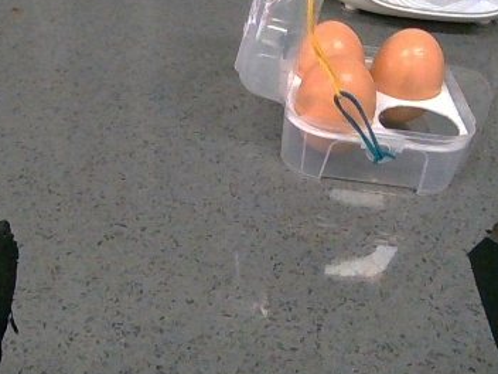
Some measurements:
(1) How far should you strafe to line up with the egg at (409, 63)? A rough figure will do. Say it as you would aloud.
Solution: right by twelve centimetres
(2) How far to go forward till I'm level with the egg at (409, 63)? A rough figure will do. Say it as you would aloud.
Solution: twenty-three centimetres
